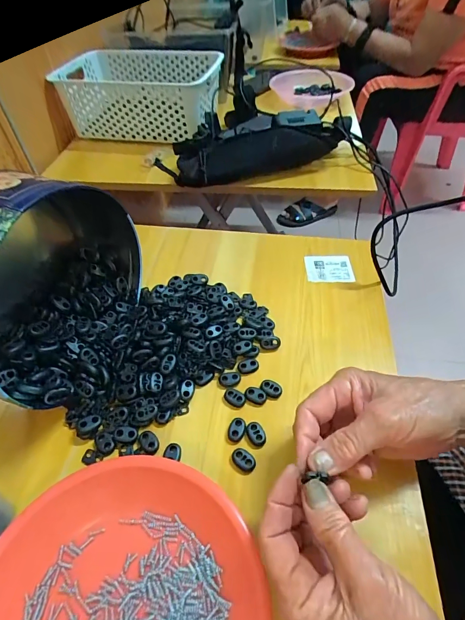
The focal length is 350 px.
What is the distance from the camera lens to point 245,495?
0.29m

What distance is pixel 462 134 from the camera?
4.377 ft

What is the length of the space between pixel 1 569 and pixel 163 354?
0.642ft

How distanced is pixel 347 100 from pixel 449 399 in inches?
40.25

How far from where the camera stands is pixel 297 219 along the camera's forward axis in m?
1.32

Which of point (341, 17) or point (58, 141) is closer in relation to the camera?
point (58, 141)

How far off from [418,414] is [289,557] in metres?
0.12

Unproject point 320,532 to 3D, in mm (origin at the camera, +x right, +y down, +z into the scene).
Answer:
(54, 137, 216)

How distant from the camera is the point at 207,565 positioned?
25.2cm

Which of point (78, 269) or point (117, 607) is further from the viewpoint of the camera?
point (78, 269)

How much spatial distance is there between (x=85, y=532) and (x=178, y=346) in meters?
0.17

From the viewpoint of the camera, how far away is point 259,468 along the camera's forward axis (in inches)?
11.74

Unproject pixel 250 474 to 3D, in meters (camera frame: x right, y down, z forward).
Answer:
(0.015, 0.139, 0.296)

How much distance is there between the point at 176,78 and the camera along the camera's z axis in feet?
2.59

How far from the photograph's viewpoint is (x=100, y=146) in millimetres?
739

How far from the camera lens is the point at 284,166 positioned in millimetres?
632

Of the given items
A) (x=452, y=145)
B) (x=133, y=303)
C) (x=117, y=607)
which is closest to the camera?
(x=117, y=607)

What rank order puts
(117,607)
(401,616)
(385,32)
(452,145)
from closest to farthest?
(401,616) < (117,607) < (385,32) < (452,145)

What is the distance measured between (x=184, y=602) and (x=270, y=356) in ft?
0.70

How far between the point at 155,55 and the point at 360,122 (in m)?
0.66

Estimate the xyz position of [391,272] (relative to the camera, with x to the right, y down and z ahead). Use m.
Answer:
(0.327, -0.077, 0.718)

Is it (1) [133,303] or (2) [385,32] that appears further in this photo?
(2) [385,32]

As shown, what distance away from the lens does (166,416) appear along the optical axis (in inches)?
12.88
